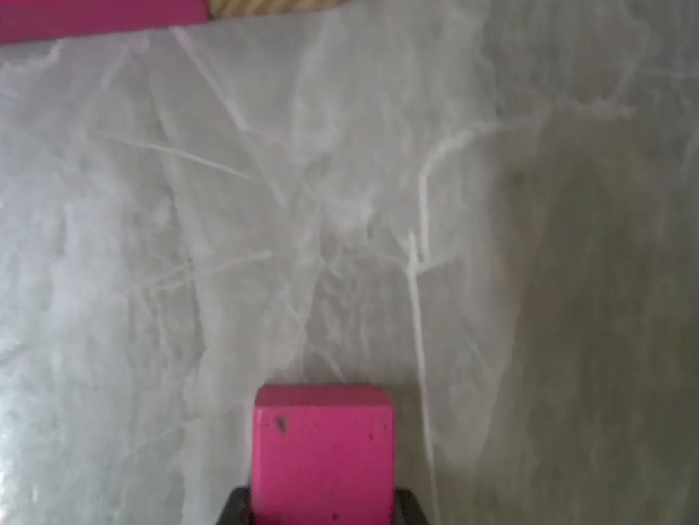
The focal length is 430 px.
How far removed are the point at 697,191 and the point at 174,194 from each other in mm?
134

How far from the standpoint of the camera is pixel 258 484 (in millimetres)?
81

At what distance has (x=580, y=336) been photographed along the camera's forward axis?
0.375ft

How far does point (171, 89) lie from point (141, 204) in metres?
0.024

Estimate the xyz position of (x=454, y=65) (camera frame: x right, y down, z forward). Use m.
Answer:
(0.025, -0.045, 0.107)

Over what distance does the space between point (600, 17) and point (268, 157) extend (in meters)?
0.092

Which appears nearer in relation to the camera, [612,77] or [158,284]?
[158,284]

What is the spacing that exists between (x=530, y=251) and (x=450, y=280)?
2.2 centimetres

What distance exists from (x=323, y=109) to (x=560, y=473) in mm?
103

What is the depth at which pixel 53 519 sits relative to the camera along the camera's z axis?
8.9 centimetres

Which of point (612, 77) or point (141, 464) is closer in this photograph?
point (141, 464)

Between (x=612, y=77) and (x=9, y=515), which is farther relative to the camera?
(x=612, y=77)

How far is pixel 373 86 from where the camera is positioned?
0.103 meters

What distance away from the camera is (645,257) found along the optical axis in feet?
0.388

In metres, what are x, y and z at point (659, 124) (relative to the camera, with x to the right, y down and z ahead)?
(0.081, -0.034, 0.119)

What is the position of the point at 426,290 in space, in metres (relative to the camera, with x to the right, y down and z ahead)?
(0.018, 0.006, 0.106)

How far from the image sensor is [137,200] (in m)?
0.092

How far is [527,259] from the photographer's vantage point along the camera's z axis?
0.111 m

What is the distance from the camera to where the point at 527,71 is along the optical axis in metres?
0.111

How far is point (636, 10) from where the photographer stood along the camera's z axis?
11.8 cm

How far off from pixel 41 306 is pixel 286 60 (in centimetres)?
7.3
